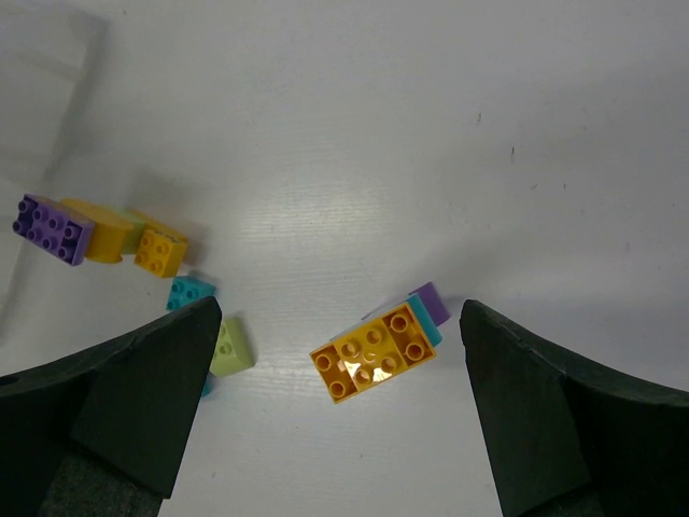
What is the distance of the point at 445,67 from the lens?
12.59 inches

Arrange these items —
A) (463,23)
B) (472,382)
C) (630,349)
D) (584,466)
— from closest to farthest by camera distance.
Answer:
(584,466), (472,382), (630,349), (463,23)

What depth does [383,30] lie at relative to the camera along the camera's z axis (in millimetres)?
331

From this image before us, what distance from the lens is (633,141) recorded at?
0.945ft

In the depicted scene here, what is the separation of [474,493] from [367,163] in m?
0.27

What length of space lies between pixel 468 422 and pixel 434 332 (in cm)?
13.3

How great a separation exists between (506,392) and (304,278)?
0.26 metres

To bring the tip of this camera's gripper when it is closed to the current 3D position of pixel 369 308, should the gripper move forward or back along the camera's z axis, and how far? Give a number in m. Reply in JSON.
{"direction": "forward", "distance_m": 0.192}

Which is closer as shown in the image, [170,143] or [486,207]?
[486,207]

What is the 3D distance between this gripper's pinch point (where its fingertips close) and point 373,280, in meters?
0.19

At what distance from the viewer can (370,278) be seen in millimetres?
340

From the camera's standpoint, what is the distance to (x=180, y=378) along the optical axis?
0.387 ft

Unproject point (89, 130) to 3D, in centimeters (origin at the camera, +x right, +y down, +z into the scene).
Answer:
(-25.8, -12.3, 41.0)

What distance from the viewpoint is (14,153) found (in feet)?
1.42

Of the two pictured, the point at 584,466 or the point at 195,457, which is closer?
the point at 584,466

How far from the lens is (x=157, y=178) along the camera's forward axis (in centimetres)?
39.2

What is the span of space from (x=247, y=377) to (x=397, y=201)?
20.2cm

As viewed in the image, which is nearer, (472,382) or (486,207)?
(472,382)

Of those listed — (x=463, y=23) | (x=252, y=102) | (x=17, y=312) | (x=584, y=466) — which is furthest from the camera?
(x=17, y=312)

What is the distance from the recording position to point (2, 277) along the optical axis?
44.5 cm

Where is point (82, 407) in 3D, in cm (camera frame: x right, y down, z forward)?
(-5.0, 2.8, 7.7)

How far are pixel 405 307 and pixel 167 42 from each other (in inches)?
13.35

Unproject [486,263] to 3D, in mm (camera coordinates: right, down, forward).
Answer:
(100, 5, 316)

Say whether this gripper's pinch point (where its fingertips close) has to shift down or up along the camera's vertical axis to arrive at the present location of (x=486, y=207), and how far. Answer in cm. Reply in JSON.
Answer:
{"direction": "up", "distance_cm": 5.5}

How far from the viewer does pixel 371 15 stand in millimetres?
333

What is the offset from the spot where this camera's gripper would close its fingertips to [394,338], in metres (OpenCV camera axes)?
(0.027, 0.024, 0.071)

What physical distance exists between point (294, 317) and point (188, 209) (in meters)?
0.14
